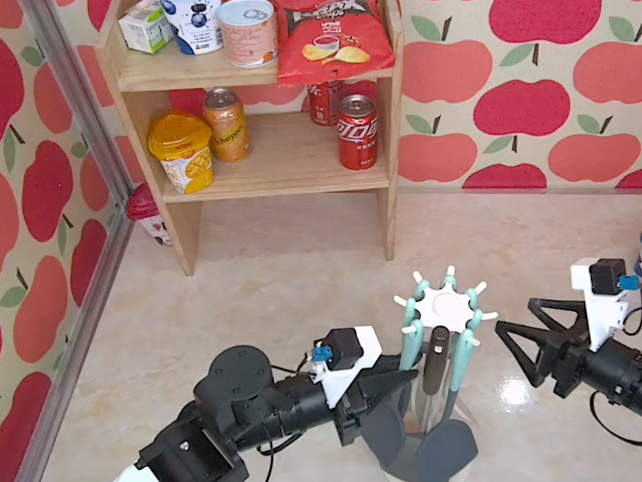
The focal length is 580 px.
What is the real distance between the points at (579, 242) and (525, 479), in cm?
49.8
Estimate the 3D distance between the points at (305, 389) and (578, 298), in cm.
66.3
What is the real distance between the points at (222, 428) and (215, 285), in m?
0.579
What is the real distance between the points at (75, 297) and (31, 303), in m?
0.167
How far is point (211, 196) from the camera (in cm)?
94.4
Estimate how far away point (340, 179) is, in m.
0.967
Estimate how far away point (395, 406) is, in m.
0.718
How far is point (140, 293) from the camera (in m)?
1.081
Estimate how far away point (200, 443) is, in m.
0.558
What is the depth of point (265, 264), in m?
1.121
